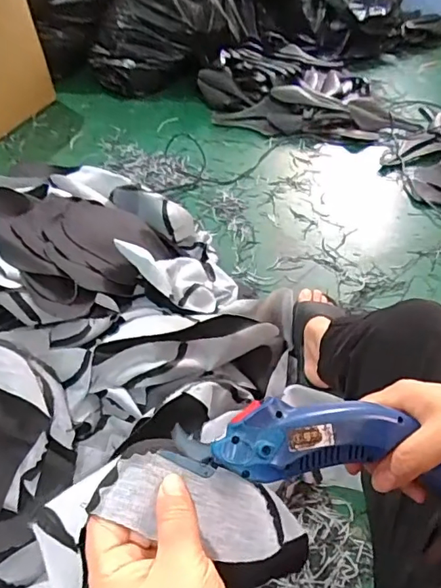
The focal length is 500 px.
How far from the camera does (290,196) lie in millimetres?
1287

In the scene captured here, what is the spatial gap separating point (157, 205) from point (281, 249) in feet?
0.971

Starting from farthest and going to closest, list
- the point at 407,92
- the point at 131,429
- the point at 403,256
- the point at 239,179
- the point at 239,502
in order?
the point at 407,92, the point at 239,179, the point at 403,256, the point at 131,429, the point at 239,502

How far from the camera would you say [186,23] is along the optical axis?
146.9 cm

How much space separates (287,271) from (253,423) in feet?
2.749

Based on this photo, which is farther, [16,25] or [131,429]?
[16,25]

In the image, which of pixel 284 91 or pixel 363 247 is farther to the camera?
pixel 284 91

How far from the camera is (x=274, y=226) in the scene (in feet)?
4.012

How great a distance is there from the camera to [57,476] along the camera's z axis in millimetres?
702

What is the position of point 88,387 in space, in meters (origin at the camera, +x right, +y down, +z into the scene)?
(-0.197, 0.144, 0.765)

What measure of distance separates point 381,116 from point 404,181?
10.17 inches

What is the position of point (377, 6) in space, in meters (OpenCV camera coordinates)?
(0.483, -0.864, 1.645)

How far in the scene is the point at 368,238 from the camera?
1182 mm

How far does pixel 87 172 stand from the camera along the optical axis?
48.23 inches

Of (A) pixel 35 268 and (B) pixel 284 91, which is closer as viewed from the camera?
(A) pixel 35 268

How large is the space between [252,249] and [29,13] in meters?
0.843

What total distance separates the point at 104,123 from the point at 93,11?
302mm

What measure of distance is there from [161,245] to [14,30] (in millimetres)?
731

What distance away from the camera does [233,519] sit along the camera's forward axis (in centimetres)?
32.1

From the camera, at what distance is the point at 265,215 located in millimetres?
1247

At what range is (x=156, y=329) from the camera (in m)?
0.830

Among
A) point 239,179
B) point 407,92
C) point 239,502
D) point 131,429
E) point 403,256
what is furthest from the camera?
point 407,92

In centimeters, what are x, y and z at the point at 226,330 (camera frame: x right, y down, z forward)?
(1.2, 6.4, 84.6)
